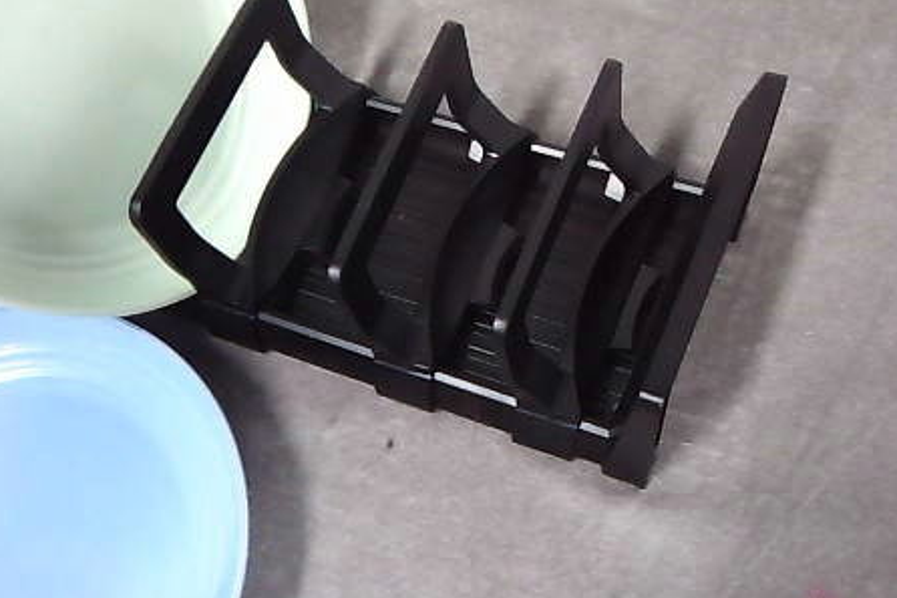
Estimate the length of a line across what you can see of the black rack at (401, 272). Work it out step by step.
Physical span ≈ 18.0 cm
Opposite edges: (190, 95), (711, 281)
Apparent span = √((711 - 190)² + (281 - 95)²) = 553 px
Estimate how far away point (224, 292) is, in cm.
33.5
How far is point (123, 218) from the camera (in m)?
0.337
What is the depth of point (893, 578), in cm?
30.0
